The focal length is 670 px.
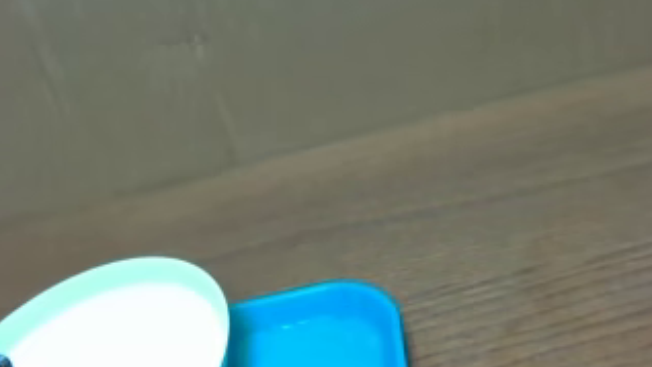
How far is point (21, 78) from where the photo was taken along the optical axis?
2.084 feet

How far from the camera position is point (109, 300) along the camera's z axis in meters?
0.448

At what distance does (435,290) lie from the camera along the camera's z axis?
0.402 metres

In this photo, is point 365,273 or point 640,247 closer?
point 640,247

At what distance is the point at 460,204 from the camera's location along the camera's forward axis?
0.476 metres

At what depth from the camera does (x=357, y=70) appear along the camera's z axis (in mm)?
611

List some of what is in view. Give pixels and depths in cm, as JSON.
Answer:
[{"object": "light blue plate", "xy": [107, 347], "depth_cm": 42.8}]

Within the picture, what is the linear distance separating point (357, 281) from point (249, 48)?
27.2cm

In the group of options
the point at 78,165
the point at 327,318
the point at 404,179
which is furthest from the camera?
the point at 78,165

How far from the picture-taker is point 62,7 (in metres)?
0.601

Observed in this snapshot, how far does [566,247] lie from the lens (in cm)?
40.0

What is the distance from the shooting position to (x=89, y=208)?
2.222 feet

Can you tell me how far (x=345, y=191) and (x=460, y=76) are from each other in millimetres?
162

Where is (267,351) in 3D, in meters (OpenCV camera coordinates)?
(-0.034, 0.098, 0.395)

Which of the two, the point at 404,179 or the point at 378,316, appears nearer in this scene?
the point at 378,316

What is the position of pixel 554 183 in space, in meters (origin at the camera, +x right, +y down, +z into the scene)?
(0.160, 0.000, 0.463)

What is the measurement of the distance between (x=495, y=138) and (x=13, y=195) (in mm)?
489

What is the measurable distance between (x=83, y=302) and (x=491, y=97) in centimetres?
39.0
